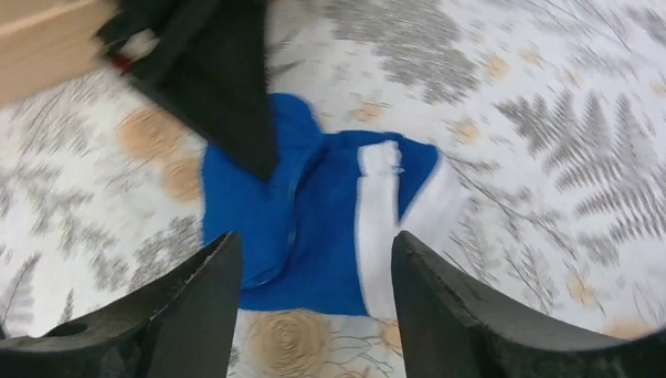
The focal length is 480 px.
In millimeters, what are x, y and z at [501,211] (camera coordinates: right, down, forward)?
(95, 13, 273)

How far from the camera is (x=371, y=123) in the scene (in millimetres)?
294

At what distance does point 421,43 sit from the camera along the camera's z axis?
1.069 feet

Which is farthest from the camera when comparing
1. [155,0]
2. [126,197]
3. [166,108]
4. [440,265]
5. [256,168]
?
[126,197]

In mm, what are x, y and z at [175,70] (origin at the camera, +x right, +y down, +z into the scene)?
(-66, -49, 195)

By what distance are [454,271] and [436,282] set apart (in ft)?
0.04

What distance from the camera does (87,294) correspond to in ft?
0.78

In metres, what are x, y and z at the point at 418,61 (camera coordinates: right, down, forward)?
(0.056, -0.085, 0.318)

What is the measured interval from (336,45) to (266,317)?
18.3 cm

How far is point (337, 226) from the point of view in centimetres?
23.6

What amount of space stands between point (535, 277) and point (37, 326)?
25.4 cm

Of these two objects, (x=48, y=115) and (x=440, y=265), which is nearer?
(x=440, y=265)

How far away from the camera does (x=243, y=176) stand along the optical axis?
0.781 feet

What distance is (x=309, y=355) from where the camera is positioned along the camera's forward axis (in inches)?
9.11

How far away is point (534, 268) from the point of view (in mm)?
259

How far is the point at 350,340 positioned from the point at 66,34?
9.10 inches

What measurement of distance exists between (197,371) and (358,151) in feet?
0.57

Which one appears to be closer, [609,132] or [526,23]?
[609,132]

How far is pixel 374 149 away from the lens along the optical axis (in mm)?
254

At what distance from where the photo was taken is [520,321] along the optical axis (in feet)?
0.26

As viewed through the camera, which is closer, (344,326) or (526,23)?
(344,326)

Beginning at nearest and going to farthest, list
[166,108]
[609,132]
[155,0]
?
[155,0]
[166,108]
[609,132]
